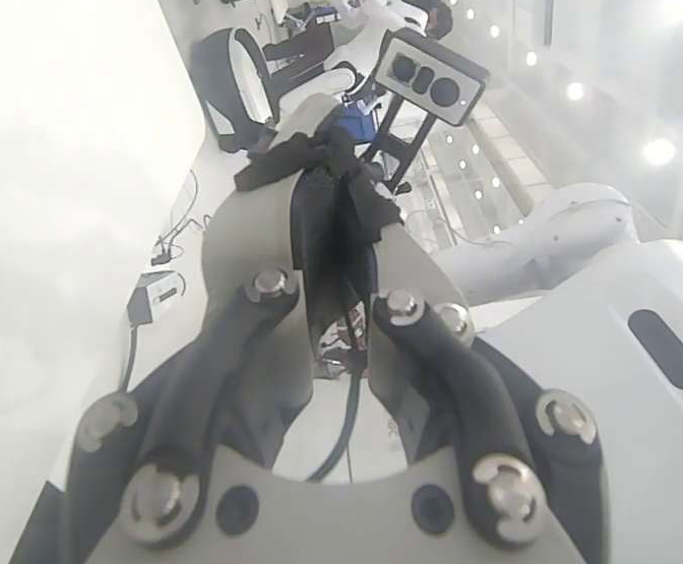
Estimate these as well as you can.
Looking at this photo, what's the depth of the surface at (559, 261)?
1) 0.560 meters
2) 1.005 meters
1)
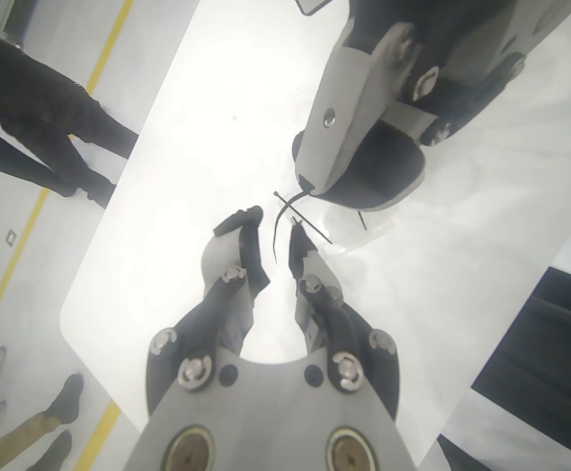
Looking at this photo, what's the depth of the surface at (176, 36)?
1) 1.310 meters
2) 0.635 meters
1)
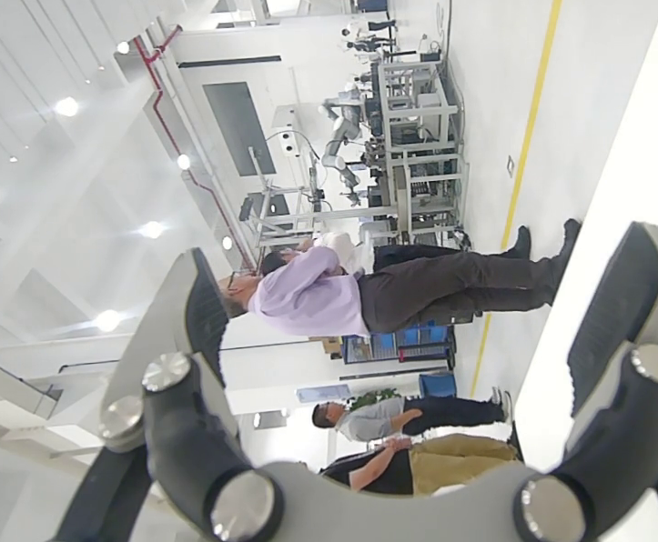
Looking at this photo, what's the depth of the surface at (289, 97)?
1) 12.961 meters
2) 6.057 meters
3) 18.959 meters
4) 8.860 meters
2)
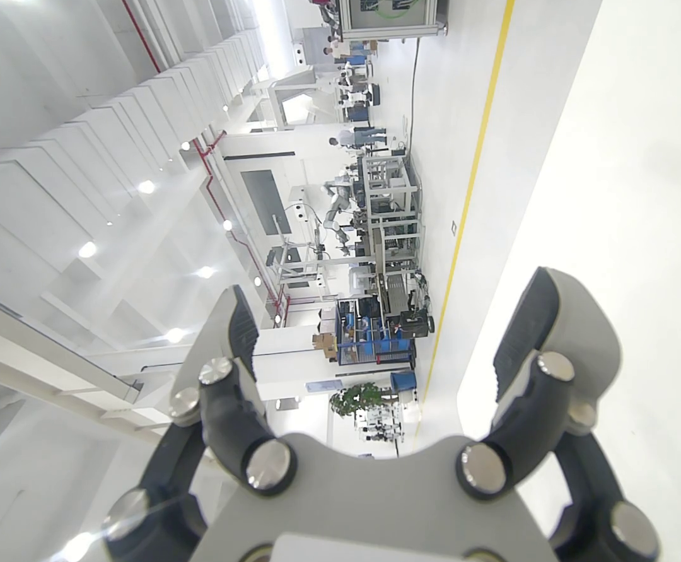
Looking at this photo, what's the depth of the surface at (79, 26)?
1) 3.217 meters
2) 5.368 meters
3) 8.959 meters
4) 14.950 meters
1)
